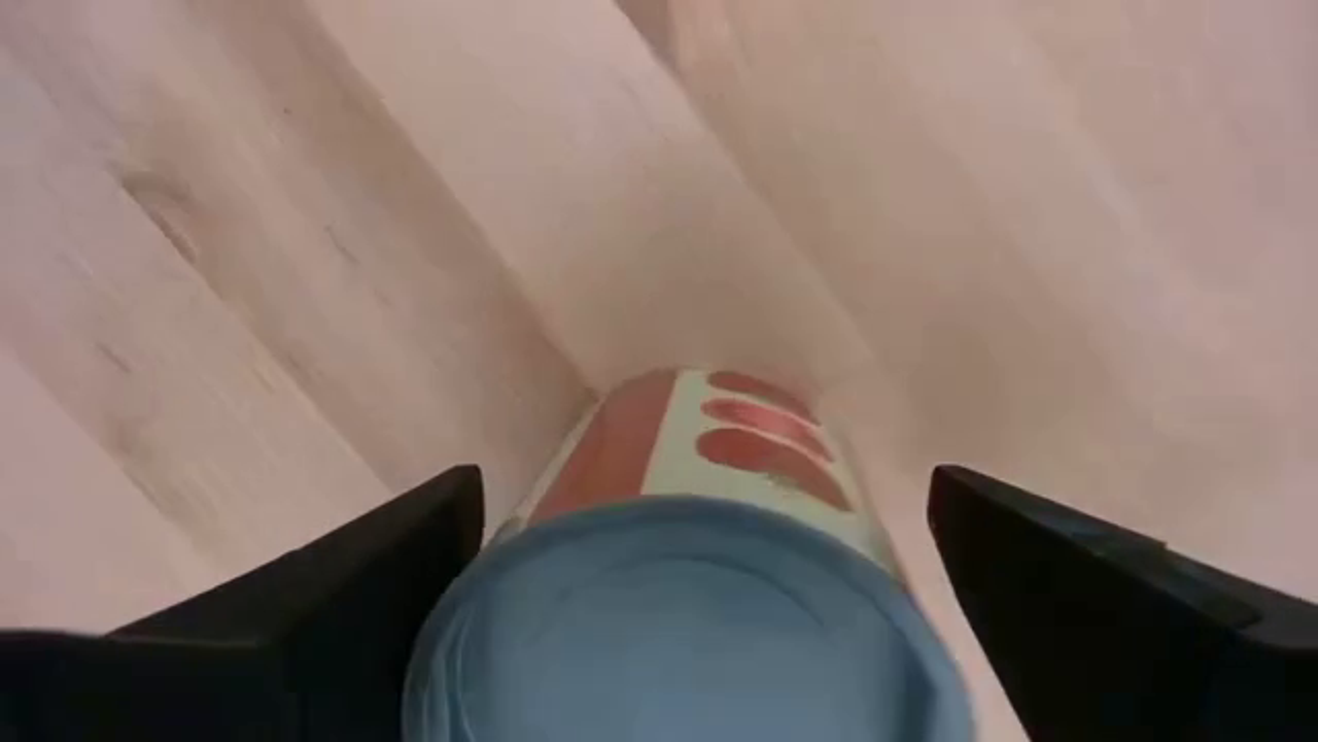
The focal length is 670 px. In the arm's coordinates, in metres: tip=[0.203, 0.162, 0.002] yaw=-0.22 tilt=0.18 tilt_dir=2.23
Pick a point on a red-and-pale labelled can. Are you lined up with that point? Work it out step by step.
Red-and-pale labelled can: at (703, 433)
Spot straight below the gripper: (717, 489)
Error right in the image ≈ -0.002 m
Error up in the image ≈ 0.015 m
Image right, in the arm's axes = (cos(yaw), sin(yaw)) = (cos(-0.22), sin(-0.22)) = (0.976, -0.218)
Image up, in the arm's axes = (-sin(yaw), cos(yaw)) = (0.218, 0.976)
Move = error right × image right + error up × image up = -0.002 × (0.976, -0.218) + 0.015 × (0.218, 0.976) = (0.001, 0.015) m
Target = tip + move = (0.203, 0.162) + (0.001, 0.015) = (0.204, 0.177) m
Distance to move = √(0.001² + 0.015²) = 0.015 m
Lined up (within 0.02 m)? 0.015 < 0.02, so yes
